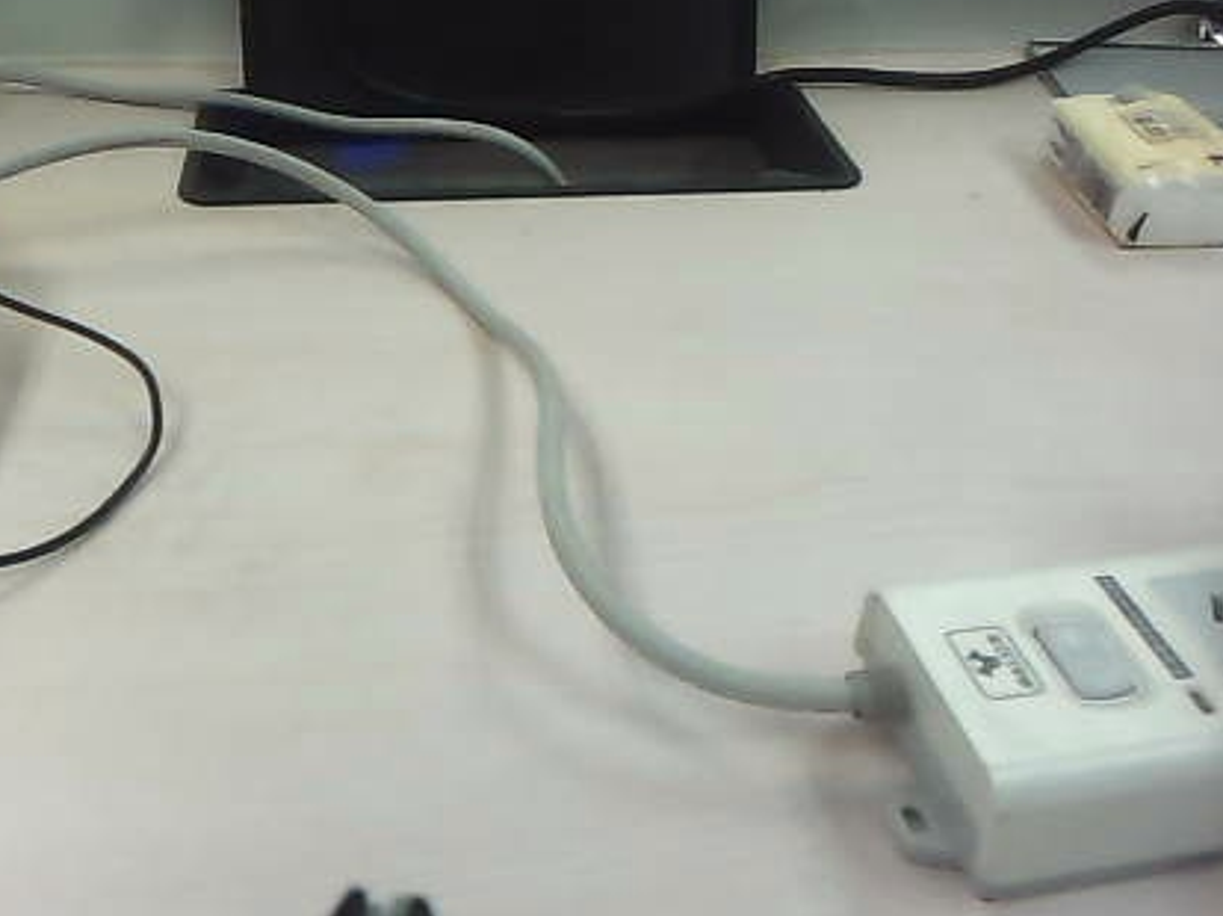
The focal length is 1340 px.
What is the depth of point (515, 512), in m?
0.350
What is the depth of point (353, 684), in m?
0.299
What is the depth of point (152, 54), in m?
0.621
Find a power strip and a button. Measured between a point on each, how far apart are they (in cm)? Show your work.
Power strip: pixel (1085, 716), depth ≈ 24.7 cm
Button: pixel (1076, 642), depth ≈ 26.2 cm
Offset across the image ≈ 1.2 cm
Depth offset = 26.2 - 24.7 = 1.5 cm
Distance = sqrt(offset across the image^2 + depth offset^2) = sqrt(1.2^2 + 1.5^2) = 1.9 cm
